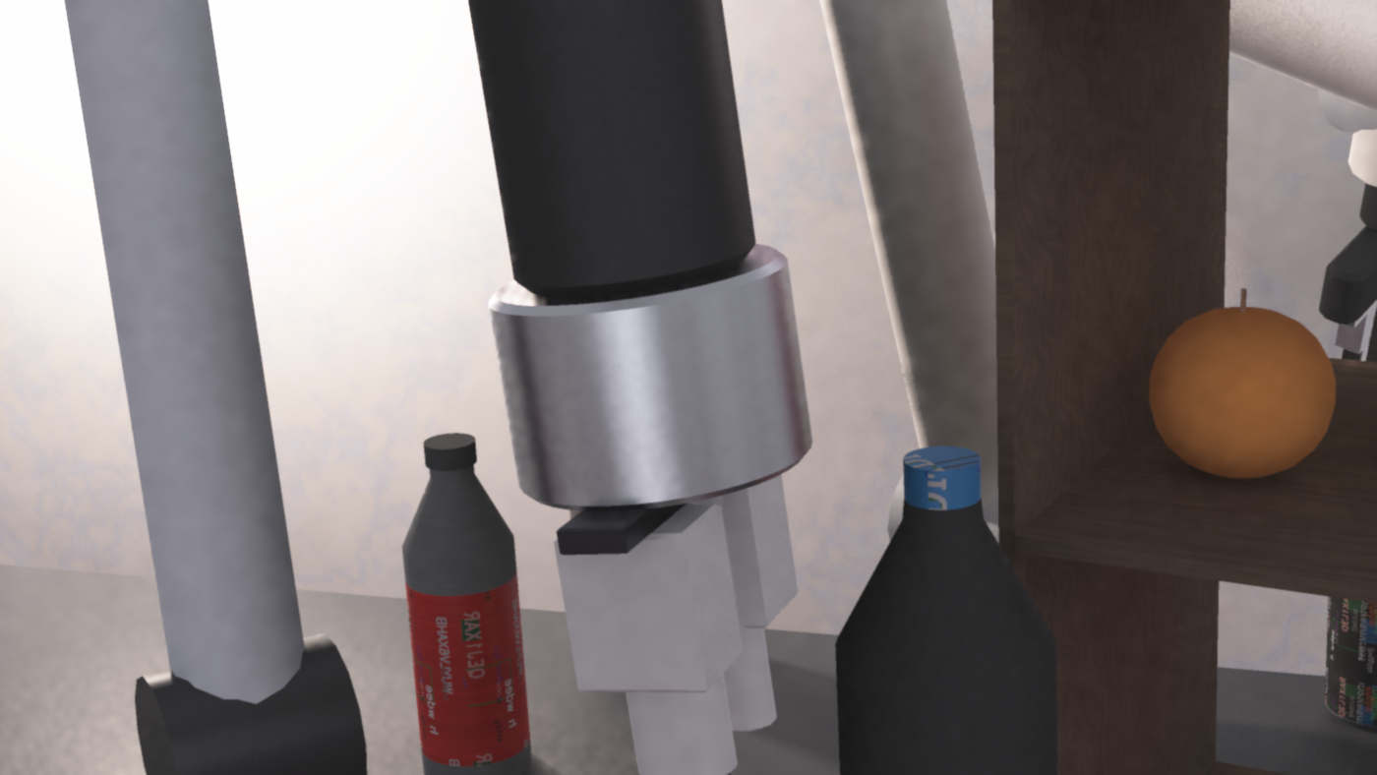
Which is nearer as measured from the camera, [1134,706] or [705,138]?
[705,138]

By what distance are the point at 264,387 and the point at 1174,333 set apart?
15.84 inches

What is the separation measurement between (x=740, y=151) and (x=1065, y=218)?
0.49m

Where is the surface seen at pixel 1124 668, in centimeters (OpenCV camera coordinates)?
(21.6, 13.9, 107.7)

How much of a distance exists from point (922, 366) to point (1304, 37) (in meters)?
0.31

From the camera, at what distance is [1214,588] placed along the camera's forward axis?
3.965 feet

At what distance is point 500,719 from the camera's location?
1.27 metres

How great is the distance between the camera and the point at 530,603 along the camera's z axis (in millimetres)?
1893

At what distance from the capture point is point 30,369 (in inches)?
78.45

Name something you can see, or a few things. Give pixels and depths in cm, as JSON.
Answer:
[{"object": "bottle", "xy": [465, 622], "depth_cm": 124.7}]

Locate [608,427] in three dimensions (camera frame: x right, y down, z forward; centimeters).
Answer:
(-1.7, 0.8, 46.3)

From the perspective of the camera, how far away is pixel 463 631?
1248mm

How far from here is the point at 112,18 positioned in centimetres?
87.1

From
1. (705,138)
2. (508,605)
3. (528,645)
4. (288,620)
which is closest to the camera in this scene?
(705,138)

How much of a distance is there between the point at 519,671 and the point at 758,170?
0.57 m

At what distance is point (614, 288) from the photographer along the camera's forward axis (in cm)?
46.4

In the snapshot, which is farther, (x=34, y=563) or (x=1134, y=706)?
(x=34, y=563)

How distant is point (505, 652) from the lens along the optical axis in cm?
126.4
